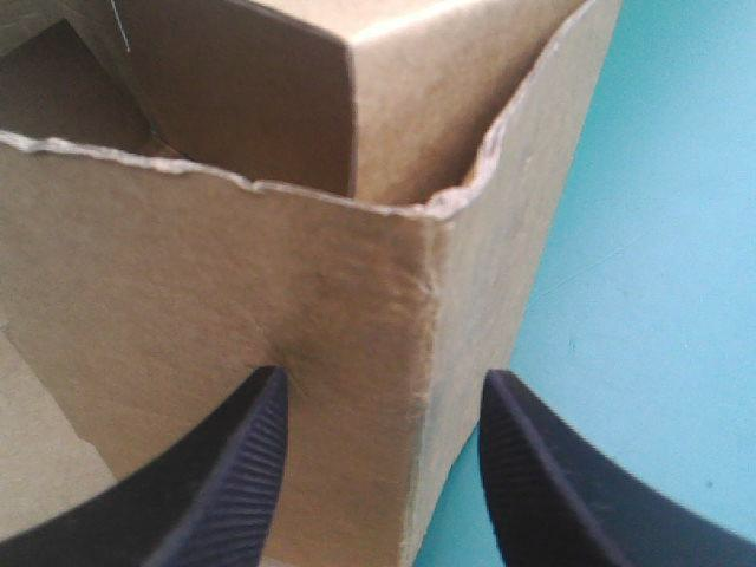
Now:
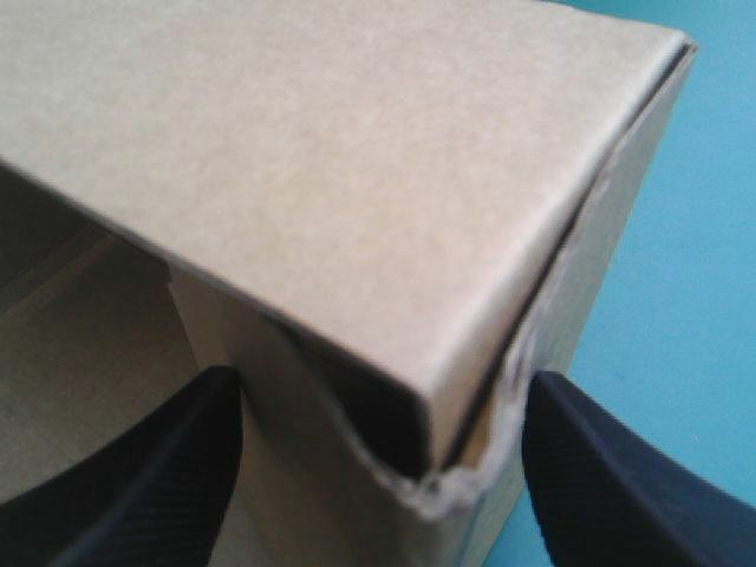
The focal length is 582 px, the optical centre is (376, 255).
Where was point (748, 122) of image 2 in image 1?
out of view
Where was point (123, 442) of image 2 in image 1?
on the gripper
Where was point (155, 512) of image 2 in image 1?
on the gripper
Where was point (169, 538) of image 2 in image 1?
on the gripper
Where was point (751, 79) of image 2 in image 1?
out of view
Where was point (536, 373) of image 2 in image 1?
on the gripper
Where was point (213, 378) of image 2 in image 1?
on the gripper
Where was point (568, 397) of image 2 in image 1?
on the gripper
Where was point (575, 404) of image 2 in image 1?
on the gripper
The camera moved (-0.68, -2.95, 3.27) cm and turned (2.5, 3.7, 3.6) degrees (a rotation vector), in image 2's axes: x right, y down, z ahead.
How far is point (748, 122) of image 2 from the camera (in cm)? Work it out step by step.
Same point in image 1: out of view, so can't triangulate
Estimated depth ≈ 32.5 cm
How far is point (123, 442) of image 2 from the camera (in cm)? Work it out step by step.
Same point in image 1: it moves with the camera, so can't triangulate
Estimated depth ≈ 8.7 cm
